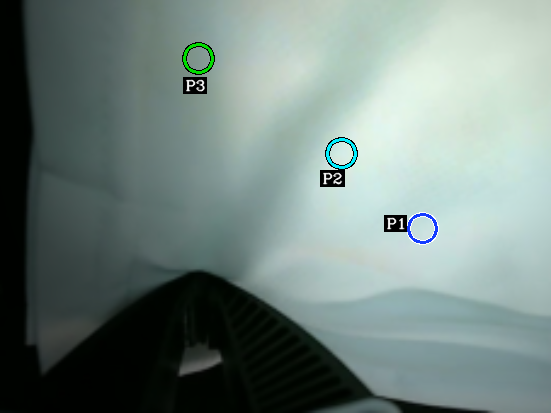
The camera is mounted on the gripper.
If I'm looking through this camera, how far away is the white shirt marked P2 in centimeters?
I'd say 14.1 cm.
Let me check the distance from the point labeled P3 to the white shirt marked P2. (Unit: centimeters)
It comes to 4.9 cm.
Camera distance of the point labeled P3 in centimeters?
12.5 cm.
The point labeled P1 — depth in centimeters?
Looks like 15.8 cm.
